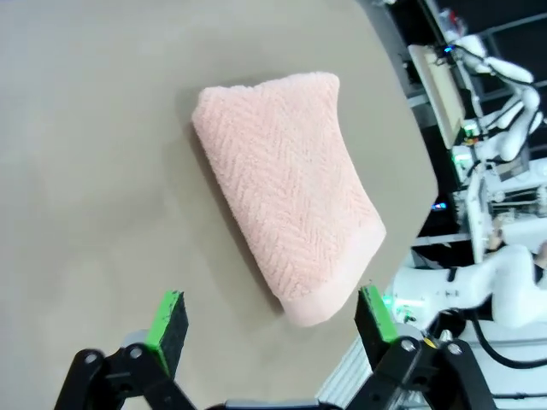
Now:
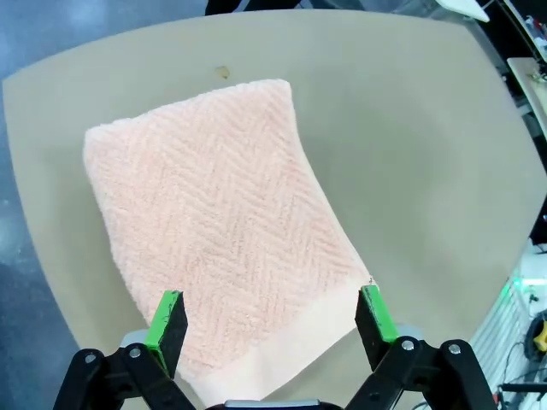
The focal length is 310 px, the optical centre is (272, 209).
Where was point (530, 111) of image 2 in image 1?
[426, 100]
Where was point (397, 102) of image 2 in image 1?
[189, 96]
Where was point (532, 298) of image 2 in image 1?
[407, 318]
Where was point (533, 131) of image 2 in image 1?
[427, 120]
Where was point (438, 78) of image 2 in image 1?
[287, 58]
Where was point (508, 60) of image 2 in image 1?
[409, 47]
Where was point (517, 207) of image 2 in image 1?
[387, 231]
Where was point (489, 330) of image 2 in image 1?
[349, 362]
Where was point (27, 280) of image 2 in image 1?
out of view
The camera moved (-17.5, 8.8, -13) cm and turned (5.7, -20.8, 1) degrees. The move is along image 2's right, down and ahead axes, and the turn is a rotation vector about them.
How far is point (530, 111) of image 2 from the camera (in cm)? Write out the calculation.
Match in image 1: (426, 100)
Lens distortion: too large to triangulate
Depth ≈ 128.2 cm
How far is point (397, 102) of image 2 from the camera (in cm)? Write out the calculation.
Match in image 1: (189, 96)
Lens distortion: too large to triangulate
Depth ≈ 45.5 cm
